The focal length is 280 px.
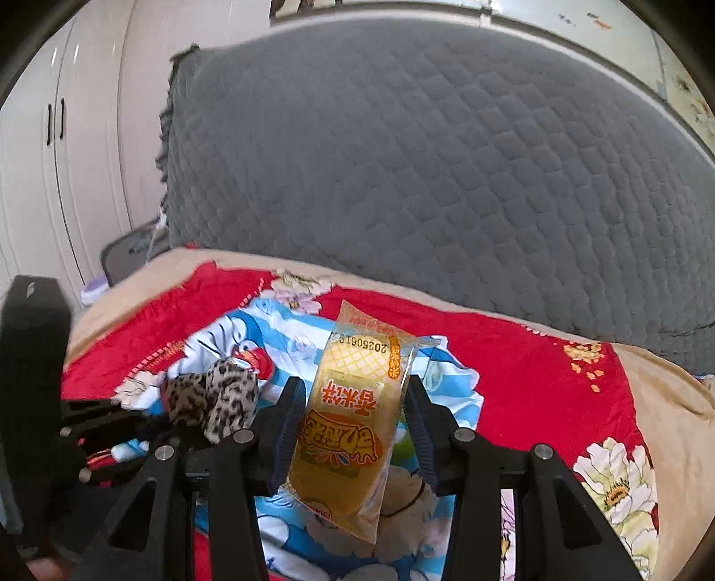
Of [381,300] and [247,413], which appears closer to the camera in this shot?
[247,413]

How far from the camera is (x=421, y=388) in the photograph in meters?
0.108

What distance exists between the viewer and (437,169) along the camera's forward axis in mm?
405

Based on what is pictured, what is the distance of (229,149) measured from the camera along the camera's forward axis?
0.486 m

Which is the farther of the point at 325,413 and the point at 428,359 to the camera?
the point at 428,359

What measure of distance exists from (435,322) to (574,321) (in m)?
0.325

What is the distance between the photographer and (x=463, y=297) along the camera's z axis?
0.487 m

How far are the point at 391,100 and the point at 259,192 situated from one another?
1.064ft

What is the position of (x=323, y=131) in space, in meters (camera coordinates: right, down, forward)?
(-0.058, -0.337, 0.429)

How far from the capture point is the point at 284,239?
54.8 centimetres

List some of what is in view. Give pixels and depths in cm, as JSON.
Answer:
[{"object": "yellow snack packet", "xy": [353, 411], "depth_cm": 10.1}]

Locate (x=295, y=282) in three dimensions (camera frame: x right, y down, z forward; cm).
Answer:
(-10.2, -5.2, 46.2)

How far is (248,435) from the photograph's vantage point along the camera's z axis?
0.254 feet

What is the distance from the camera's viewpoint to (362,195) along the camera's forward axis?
0.465 metres

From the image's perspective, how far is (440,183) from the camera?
41.5 centimetres

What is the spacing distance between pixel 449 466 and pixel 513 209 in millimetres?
461

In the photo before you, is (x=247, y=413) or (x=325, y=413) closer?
(x=325, y=413)

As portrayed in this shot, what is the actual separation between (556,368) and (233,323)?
0.431m
